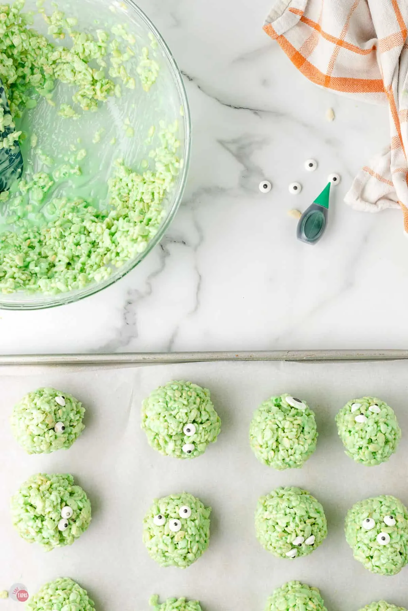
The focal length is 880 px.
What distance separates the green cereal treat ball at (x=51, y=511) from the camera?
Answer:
Approximately 26.5 in.
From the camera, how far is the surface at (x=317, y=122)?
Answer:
Approximately 28.6 in.
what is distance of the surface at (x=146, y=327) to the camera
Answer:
Approximately 28.4 in.
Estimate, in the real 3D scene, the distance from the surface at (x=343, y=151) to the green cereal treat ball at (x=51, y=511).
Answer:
Approximately 14.6 in.
